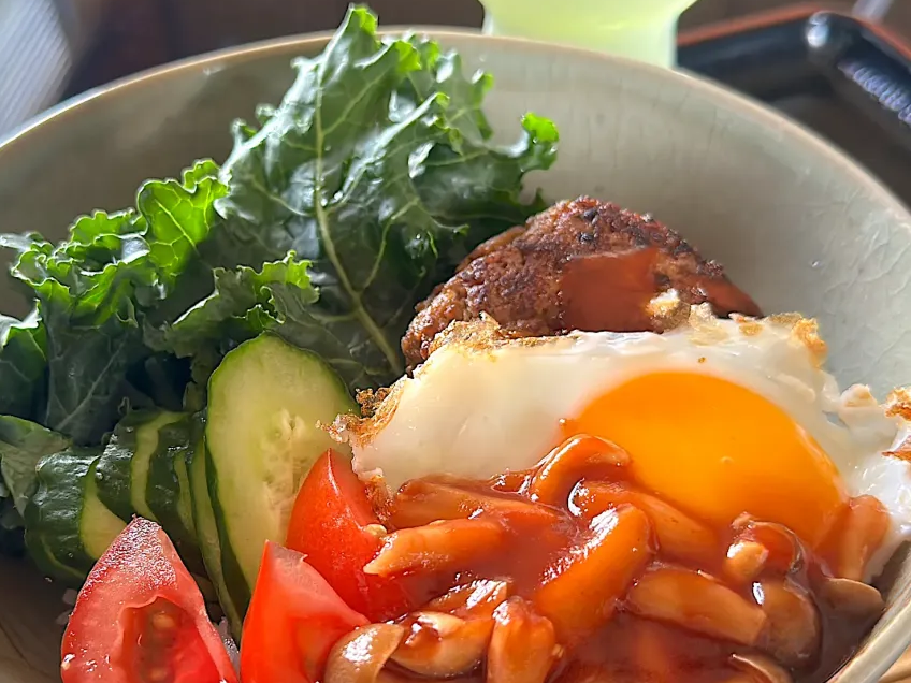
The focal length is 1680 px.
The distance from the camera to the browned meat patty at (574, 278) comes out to 38.5 cm.
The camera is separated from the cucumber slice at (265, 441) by 36.2 cm.
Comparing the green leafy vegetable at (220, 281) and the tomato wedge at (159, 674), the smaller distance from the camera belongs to the tomato wedge.
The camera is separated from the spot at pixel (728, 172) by 42.8 cm.
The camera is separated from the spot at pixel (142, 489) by 36.6 cm.
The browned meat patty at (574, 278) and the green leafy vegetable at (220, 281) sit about 8.1 cm from each other.
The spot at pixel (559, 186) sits 45.2 cm from the camera.
